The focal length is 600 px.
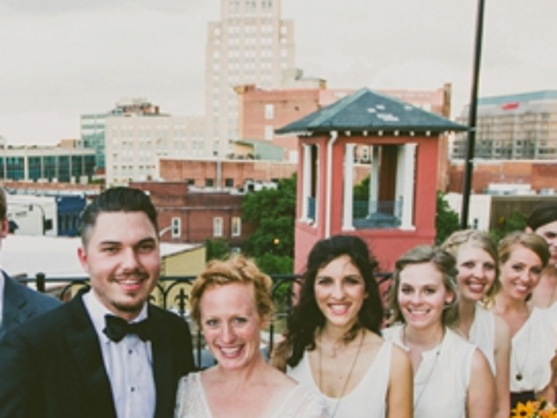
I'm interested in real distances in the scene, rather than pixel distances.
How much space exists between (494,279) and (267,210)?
158 ft

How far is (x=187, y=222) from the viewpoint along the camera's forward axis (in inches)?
2034

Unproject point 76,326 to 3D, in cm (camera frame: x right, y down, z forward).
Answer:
(-67, 39, 189)

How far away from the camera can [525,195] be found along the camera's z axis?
6520cm

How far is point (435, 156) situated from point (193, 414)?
22.1m

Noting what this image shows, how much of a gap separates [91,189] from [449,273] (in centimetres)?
6898

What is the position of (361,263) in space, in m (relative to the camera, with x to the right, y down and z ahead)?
(0.31, 0.23, 2.62)

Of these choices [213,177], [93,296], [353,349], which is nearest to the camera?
[93,296]

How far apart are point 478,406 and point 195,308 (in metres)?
1.42

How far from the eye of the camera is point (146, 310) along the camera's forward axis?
2.09 m

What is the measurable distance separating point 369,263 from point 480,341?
2.63 ft

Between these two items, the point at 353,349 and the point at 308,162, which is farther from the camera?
the point at 308,162

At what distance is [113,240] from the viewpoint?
189cm

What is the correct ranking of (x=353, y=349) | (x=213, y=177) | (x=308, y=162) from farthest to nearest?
(x=213, y=177)
(x=308, y=162)
(x=353, y=349)

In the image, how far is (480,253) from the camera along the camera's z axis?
313 cm

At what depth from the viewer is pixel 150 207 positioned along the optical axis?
6.45 feet

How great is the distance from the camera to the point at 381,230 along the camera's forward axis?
76.1ft

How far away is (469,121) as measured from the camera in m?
8.50

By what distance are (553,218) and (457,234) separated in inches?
40.7

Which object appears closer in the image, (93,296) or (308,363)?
(93,296)

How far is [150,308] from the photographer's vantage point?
2131 mm

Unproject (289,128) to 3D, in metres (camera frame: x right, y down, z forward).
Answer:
(0.17, -2.87, 22.62)
